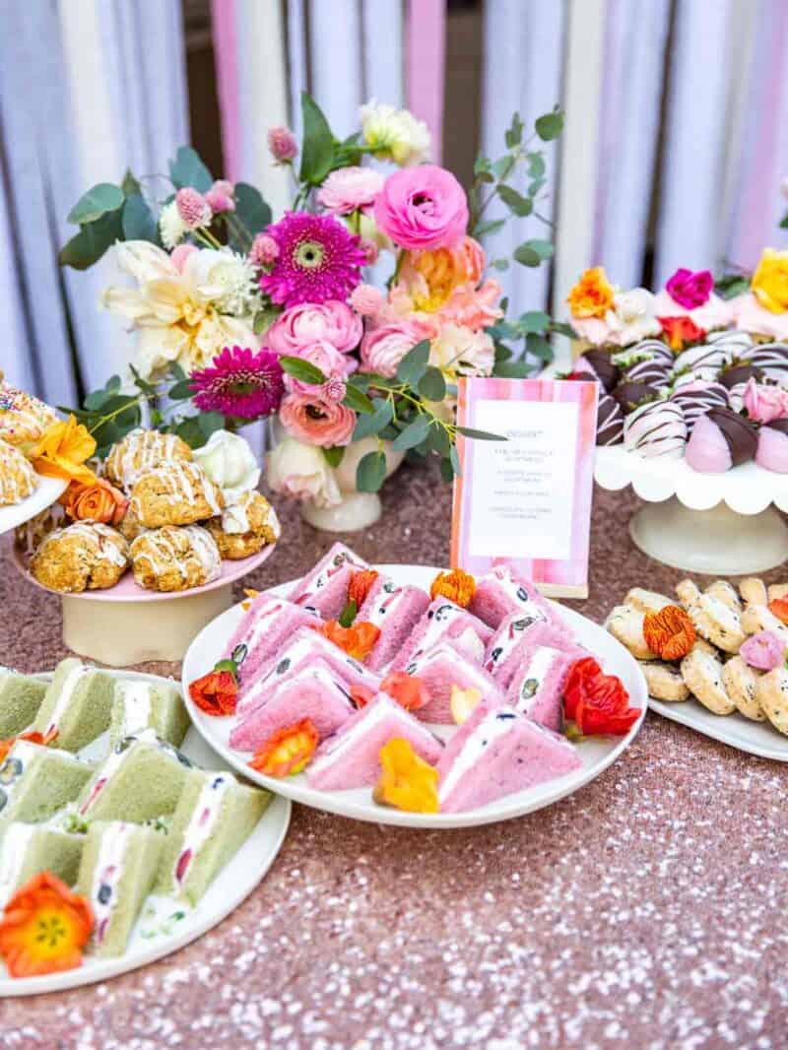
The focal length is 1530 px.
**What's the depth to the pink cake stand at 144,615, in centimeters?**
It's 112.6 cm away.

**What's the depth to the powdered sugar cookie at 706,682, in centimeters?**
It's 106.0 cm away.

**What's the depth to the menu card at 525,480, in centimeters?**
It's 116.8 cm away.

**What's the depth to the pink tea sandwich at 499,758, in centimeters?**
It's 93.4 cm away.

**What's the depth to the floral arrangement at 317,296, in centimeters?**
It's 119.7 cm away.

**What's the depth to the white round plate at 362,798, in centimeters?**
It's 94.5 cm away.

